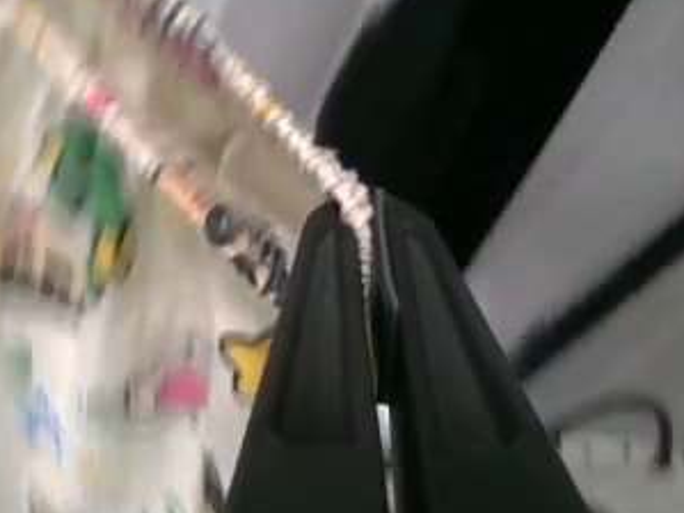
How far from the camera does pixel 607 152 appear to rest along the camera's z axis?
87.9 cm

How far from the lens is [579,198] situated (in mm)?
930

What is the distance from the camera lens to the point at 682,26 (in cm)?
76.1

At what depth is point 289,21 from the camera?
992mm

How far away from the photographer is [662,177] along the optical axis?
0.851 meters

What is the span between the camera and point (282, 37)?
1.017 meters

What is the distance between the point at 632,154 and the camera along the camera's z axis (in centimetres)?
86.1
